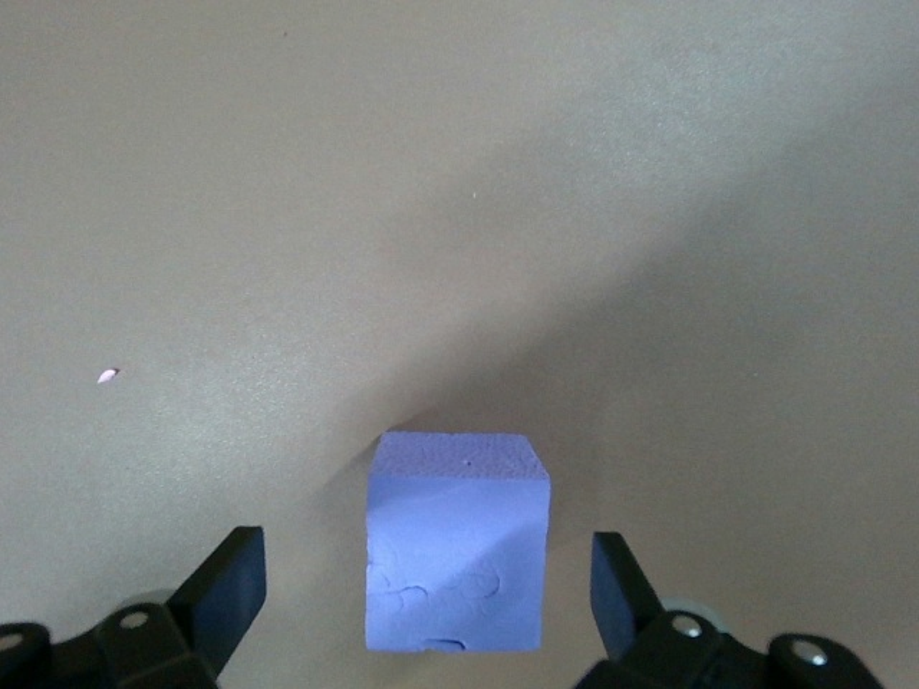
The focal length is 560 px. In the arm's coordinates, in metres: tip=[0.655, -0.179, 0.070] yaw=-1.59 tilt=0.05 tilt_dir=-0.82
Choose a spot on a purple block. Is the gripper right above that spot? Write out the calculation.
Purple block: pixel (461, 546)
Where the gripper would land: (430, 539)
Gap right in the image ≈ 0.010 m
Gap up in the image ≈ -0.003 m
Image right, in the arm's axes = (cos(yaw), sin(yaw)) = (cos(-1.59), sin(-1.59)) = (-0.019, -1.000)
Image up, in the arm's axes = (-sin(yaw), cos(yaw)) = (1.000, -0.019)
Move = gap right × image right + gap up × image up = 0.010 × (-0.019, -1.000) + (-0.003) × (1.000, -0.019) = (-0.003, -0.010) m
Goal = tip + move = (0.655, -0.179) + (-0.003, -0.010) = (0.652, -0.189) m
Distance to move = √((-0.003)² + (-0.010)²) = 0.010 m
Lined up (within 0.02 m)? 0.010 < 0.02, so yes
